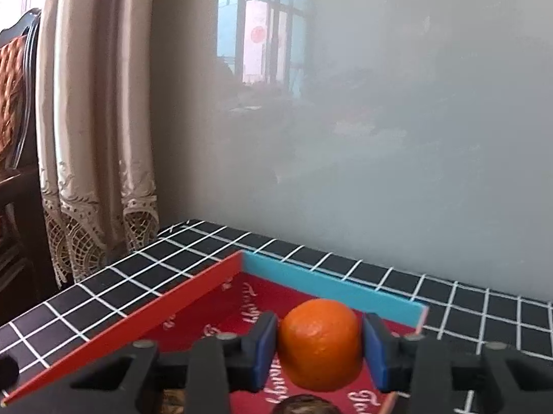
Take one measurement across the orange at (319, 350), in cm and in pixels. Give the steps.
True size: about 3.1 cm
Edge pixels: (319, 298), (319, 391)
Size in the image = 391 - 298 = 93 px
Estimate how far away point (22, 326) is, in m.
0.274
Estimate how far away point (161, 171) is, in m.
0.631
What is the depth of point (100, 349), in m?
0.206
